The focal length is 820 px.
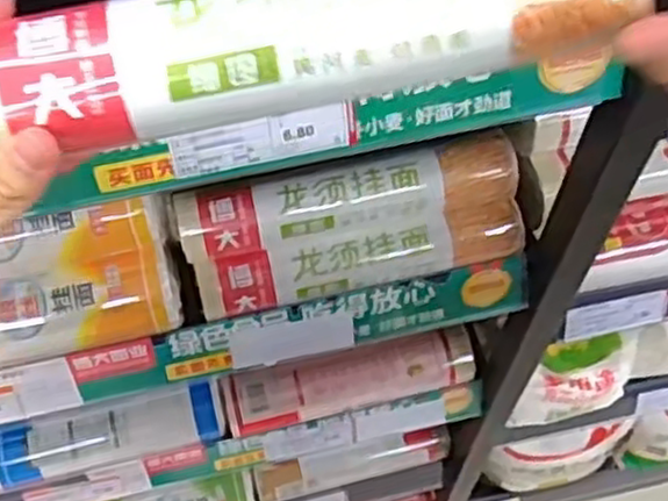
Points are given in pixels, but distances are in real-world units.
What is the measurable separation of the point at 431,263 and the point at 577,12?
1.128ft

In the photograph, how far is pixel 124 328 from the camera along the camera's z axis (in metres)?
0.570

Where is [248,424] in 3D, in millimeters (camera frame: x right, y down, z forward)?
(-83, 165, 790)

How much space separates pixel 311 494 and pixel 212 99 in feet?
2.700

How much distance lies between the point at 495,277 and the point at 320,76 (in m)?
0.381

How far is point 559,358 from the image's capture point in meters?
0.865

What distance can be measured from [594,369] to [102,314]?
54.0cm

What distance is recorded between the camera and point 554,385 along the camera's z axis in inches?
35.27

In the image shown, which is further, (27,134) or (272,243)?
(272,243)

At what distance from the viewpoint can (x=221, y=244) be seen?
563 mm

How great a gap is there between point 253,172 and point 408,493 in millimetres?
855

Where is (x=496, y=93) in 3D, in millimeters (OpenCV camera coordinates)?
(84, -81, 425)

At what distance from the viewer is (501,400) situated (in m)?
0.825

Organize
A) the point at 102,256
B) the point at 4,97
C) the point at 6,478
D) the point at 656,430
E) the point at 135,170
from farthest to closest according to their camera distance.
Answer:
the point at 656,430
the point at 6,478
the point at 102,256
the point at 135,170
the point at 4,97

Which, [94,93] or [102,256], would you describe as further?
[102,256]

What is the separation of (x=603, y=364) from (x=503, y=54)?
66.0 cm

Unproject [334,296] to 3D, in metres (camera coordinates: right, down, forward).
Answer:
(0.000, 0.034, 0.608)

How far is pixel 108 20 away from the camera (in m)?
0.267

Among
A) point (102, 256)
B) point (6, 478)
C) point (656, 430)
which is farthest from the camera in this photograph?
point (656, 430)

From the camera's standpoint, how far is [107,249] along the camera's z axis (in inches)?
21.22

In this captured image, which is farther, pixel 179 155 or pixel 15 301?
pixel 15 301

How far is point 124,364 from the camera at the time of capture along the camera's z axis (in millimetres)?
599

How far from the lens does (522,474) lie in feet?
3.933
